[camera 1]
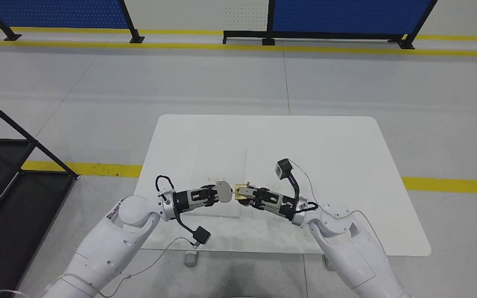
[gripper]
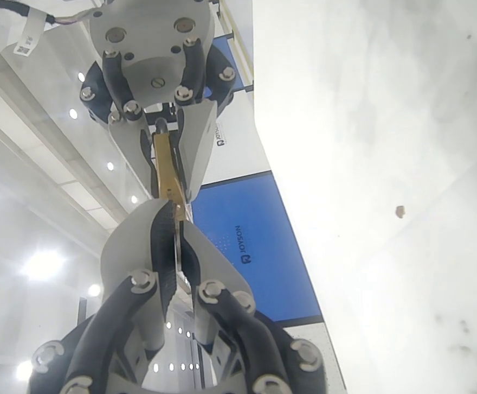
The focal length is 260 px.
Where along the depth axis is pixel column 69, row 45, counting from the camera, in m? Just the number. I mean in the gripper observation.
4.52
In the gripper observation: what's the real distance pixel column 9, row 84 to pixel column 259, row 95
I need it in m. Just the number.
4.57
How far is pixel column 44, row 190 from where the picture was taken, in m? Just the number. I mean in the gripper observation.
3.84
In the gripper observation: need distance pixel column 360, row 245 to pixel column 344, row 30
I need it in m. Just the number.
0.24
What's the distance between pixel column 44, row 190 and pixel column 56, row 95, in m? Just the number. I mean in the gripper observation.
1.73
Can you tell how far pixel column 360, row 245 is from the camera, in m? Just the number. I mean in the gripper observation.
0.34
